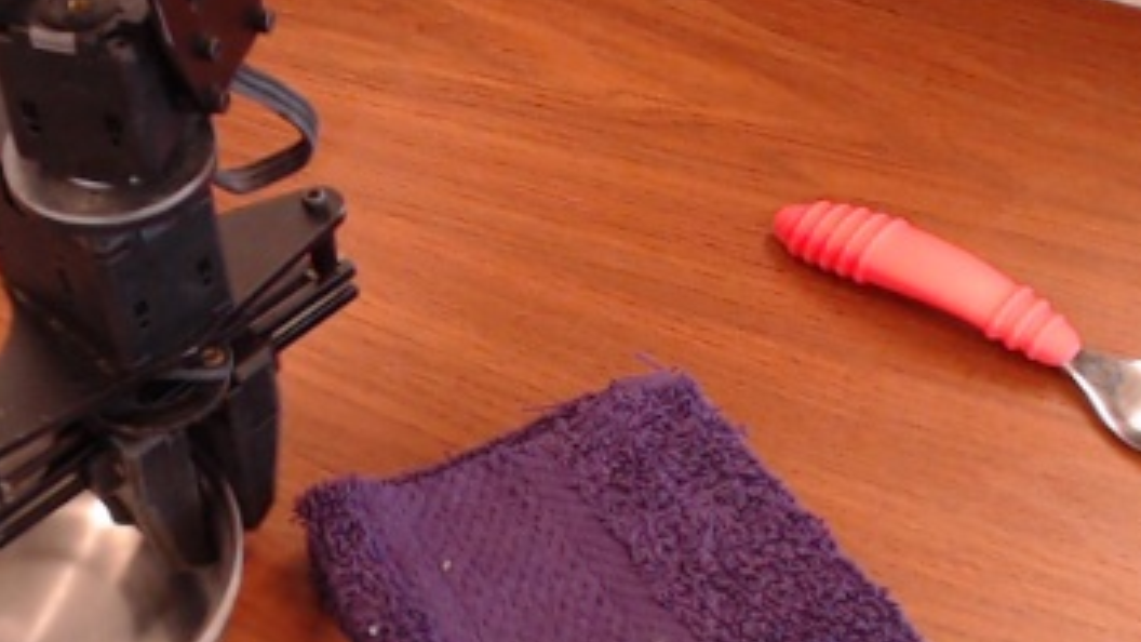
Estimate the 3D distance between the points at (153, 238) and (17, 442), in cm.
4.9
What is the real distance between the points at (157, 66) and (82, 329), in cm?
6.7
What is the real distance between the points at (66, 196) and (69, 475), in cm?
6.8
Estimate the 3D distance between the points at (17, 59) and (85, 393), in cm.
7.3
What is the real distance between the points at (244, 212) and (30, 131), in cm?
7.4
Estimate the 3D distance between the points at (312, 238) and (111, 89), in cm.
8.2
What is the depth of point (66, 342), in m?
0.399
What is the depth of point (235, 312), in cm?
40.6
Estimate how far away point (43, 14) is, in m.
0.342
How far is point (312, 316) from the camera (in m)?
0.437
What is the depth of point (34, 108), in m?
0.353
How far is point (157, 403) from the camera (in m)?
0.412
